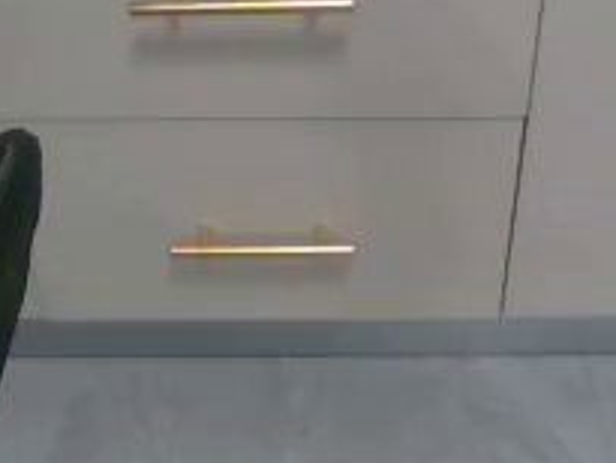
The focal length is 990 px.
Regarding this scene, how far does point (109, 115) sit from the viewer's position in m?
0.73

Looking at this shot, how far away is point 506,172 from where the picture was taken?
0.75 m

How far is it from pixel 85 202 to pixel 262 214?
0.14m

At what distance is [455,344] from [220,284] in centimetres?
23.9

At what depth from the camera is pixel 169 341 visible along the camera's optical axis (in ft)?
3.15

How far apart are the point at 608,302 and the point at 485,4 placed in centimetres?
32.4

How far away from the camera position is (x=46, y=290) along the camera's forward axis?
2.856ft

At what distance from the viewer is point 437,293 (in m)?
0.85

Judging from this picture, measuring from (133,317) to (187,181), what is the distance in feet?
0.55

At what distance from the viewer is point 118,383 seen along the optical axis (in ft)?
3.10

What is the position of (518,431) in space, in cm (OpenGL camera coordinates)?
(18.7, -17.8, -87.7)

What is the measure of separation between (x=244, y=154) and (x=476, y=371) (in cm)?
33.0

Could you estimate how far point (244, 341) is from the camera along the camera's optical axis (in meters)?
0.95

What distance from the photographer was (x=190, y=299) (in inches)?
34.08

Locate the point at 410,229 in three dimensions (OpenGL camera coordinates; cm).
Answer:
(8.2, 0.2, -79.9)

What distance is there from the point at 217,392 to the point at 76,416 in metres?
0.13

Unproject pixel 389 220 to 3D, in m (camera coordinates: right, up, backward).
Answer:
(0.065, 0.009, -0.792)

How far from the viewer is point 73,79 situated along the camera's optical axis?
0.71m

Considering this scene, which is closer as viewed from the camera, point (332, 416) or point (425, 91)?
point (425, 91)
